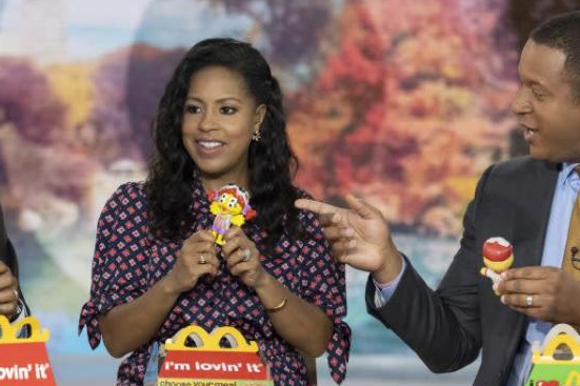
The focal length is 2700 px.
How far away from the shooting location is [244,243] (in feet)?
19.9

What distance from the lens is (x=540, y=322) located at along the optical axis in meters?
6.17

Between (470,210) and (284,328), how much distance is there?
2.19ft

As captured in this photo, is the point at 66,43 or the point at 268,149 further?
the point at 66,43

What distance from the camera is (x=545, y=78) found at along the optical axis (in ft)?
20.4

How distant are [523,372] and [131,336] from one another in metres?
0.91

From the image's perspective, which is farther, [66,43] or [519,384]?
[66,43]

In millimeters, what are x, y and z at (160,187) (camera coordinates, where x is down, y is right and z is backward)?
(-13, -322, -6717)

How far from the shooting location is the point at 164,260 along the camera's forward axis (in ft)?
21.5

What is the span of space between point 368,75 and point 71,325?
2036mm

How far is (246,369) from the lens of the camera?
516 cm

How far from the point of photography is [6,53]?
1393cm

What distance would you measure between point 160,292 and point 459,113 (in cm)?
819

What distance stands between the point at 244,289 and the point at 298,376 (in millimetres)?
244

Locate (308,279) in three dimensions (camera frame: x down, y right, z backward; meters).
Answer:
(0.21, 0.05, -6.62)

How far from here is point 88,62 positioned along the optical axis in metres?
14.0

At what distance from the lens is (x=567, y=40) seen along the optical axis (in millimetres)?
6228

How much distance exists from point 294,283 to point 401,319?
1.98ft

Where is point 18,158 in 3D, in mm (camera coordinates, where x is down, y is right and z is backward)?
(-180, -1409, -14015)

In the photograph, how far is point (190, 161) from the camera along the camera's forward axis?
6852 mm

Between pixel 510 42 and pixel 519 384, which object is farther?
pixel 510 42
